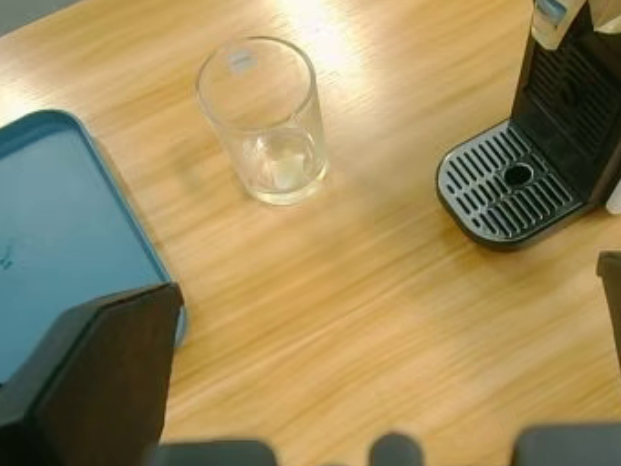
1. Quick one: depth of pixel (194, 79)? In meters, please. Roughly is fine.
0.48 m
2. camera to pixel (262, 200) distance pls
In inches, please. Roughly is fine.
16 in
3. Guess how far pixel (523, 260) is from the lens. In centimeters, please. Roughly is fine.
35 cm
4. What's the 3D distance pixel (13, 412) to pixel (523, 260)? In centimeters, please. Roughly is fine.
33 cm
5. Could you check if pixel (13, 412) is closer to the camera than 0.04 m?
No
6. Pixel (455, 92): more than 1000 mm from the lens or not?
No
